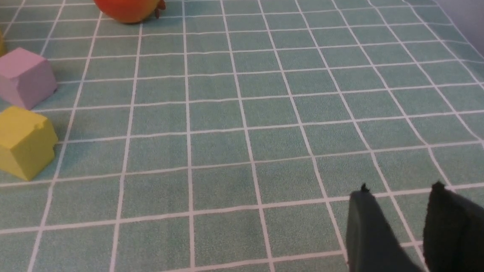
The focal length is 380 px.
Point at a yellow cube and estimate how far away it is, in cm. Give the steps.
Position in the image: (16, 138)
Edges: (0, 114), (41, 170)
Span in pixels = √((41 − 0)² + (170 − 114)²) = 69 px
Physical span ≈ 5.0 cm
Distance from the camera = focal length × physical span / span in pixels = 380 × 5.0 / 69 = 27.5 cm
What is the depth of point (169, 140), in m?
0.31
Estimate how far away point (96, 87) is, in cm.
36.0
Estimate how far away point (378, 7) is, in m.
0.50
